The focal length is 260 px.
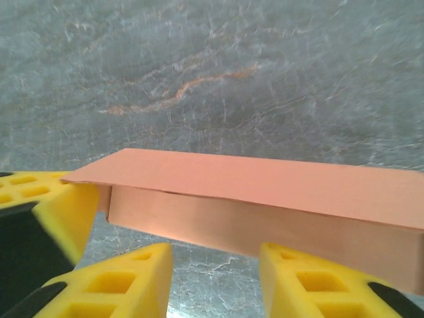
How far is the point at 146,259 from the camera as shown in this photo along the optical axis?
0.08 m

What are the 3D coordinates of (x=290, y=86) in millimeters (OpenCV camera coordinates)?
(69, -63, 232)

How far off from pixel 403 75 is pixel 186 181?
0.676 ft

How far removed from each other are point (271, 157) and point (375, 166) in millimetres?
81

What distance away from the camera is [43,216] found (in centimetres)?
10.0

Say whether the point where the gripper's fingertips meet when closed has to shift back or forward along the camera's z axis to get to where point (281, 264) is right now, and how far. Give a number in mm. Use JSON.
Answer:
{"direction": "back", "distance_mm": 21}

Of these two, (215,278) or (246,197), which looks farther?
(215,278)

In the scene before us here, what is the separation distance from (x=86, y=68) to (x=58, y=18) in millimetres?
93

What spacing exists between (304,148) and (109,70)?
0.745 feet

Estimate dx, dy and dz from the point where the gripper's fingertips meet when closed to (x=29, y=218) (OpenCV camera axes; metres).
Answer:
(-0.069, -0.012, 0.002)

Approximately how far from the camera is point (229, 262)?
224mm

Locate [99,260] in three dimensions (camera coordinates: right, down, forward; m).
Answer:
(-0.116, 0.105, 0.260)

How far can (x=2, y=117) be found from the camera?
331mm

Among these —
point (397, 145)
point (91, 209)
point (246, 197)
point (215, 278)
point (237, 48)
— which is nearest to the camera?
point (246, 197)

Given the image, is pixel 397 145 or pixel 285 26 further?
pixel 285 26

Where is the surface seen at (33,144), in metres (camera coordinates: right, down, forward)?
(-0.217, -0.015, 0.308)

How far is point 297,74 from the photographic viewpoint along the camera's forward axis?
23.2 cm

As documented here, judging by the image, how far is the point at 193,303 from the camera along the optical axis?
0.23 metres

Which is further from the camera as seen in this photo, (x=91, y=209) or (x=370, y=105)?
(x=370, y=105)

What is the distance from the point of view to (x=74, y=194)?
0.388ft

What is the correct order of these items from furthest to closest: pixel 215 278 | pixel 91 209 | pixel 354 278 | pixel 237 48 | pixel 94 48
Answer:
pixel 94 48 > pixel 237 48 > pixel 215 278 > pixel 91 209 > pixel 354 278

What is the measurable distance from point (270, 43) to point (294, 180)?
0.593ft

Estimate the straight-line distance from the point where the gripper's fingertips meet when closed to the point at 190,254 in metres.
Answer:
0.15

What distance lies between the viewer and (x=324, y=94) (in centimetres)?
22.3

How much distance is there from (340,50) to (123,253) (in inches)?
10.88

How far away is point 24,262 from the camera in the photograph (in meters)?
0.10

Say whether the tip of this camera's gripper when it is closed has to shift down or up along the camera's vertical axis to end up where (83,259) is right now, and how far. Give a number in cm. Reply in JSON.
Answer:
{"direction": "down", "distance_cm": 7.1}
